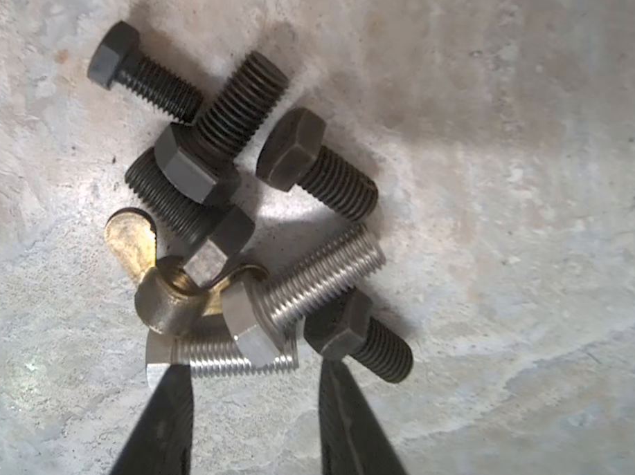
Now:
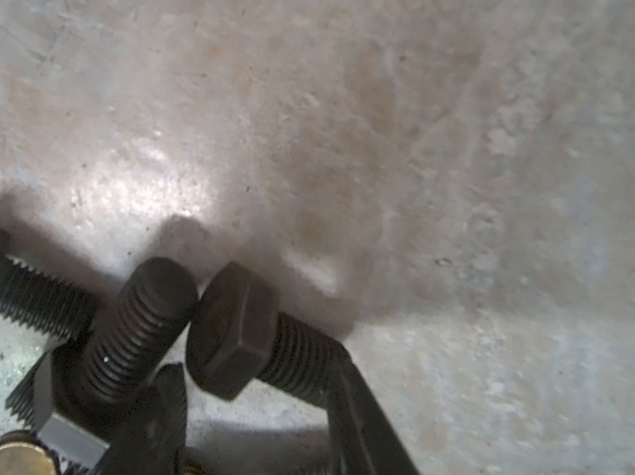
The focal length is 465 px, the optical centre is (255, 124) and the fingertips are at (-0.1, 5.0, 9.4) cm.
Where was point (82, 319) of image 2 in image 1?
[191, 107]
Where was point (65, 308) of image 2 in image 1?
[180, 95]
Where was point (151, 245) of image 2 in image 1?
[250, 46]
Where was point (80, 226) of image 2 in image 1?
[196, 31]
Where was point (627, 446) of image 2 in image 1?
[624, 231]
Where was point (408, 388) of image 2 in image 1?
[445, 177]
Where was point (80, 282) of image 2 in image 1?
[191, 80]
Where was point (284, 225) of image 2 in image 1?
[355, 25]
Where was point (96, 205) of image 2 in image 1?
[211, 11]
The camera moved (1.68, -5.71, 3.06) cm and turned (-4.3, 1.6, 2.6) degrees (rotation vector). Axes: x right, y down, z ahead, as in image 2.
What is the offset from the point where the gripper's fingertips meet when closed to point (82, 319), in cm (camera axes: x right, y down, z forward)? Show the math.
In image 1: (191, 107)
Lens distortion: small
Corrected for the turn = (191, 107) rotated by (4.3, -1.6, -2.6) degrees = (176, 75)
Shift in y = 75 − 319 = -244 px
Pixels from centre = 75 − 124 = -49 px
Depth = (focal length × move down − pixels from centre × move ahead) / shift = (465 × (-5.71) − (-49) × 3.06) / (-244) = (-2655.15 − (-149.94)) / (-244) = -2505.21 / (-244) = 10.3 cm
Right of the camera ≈ -3.8 cm
Down from the camera ≈ 4.0 cm
From the fingertips = (right, down, depth) − fingertips = (-3.8, 4.0, 10.3) − (-0.1, 5.0, 9.4) = (-3.7, -1.0, 0.9) cm
Between the fingers? maybe
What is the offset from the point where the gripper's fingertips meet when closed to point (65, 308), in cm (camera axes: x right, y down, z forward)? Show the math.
In image 1: (180, 95)
Lens distortion: small
Corrected for the turn = (180, 95) rotated by (4.3, -1.6, -2.6) degrees = (164, 63)
Shift in y = 63 − 308 = -245 px
Pixels from centre = 63 − 124 = -61 px
Depth = (focal length × move down − pixels from centre × move ahead) / shift = (465 × (-5.71) − (-61) × 3.06) / (-245) = (-2655.15 − (-186.66)) / (-245) = -2468.49 / (-245) = 10.1 cm
Right of the camera ≈ -4.1 cm
Down from the camera ≈ 3.7 cm
From the fingertips = (right, down, depth) − fingertips = (-4.1, 3.7, 10.1) − (-0.1, 5.0, 9.4) = (-4.0, -1.3, 0.7) cm
Between the fingers? maybe
